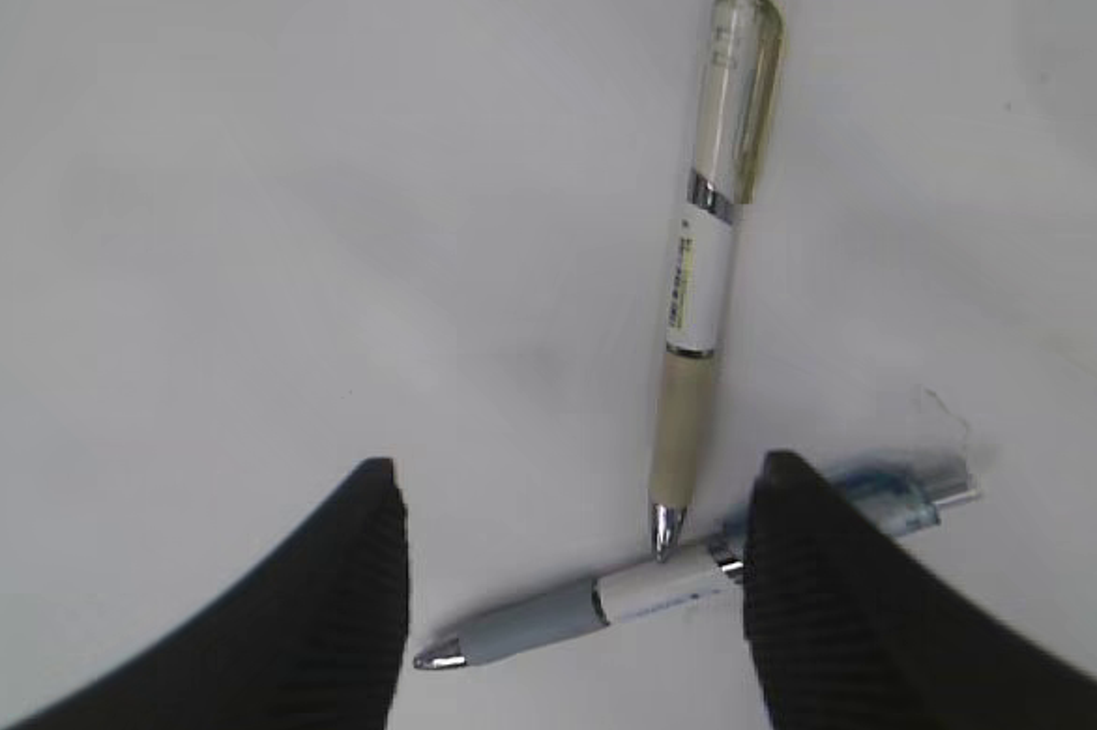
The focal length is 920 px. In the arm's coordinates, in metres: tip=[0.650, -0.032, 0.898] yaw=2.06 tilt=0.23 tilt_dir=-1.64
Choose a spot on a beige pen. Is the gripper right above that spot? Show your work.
Beige pen: pixel (699, 276)
Spot straight below the gripper: (647, 260)
Error right in the image: about 0.013 m
Error up in the image: about 0.000 m
Image right, in the arm's axes = (cos(yaw), sin(yaw)) = (cos(2.06), sin(2.06)) = (-0.470, 0.883)
Image up, in the arm's axes = (-sin(yaw), cos(yaw)) = (-0.883, -0.470)
Move = error right * image right + error up * image up = 0.013 * (-0.470, 0.883) + 0.000 * (-0.883, -0.470) = (-0.006, 0.011) m
New position = tip + move = (0.650, -0.032) + (-0.006, 0.011) = (0.644, -0.021) m
Distance to move = sqrt((-0.006)^2 + 0.011^2) = 0.013 m
Lined up (within 0.02 m)? 0.013 < 0.02, so yes
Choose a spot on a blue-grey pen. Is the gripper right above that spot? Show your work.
Blue-grey pen: pixel (596, 594)
Spot straight below the gripper: (647, 260)
Error right in the image: about -0.010 m
Error up in the image: about -0.085 m
Image right, in the arm's axes = (cos(yaw), sin(yaw)) = (cos(2.06), sin(2.06)) = (-0.470, 0.883)
Image up, in the arm's axes = (-sin(yaw), cos(yaw)) = (-0.883, -0.470)
Move = error right * image right + error up * image up = -0.010 * (-0.470, 0.883) + (-0.085) * (-0.883, -0.470) = (0.080, 0.031) m
New position = tip + move = (0.650, -0.032) + (0.080, 0.031) = (0.730, -0.001) m
Distance to move = sqrt(0.080^2 + 0.031^2) = 0.086 m
Lined up (within 0.02 m)? 0.086 >= 0.02, so no
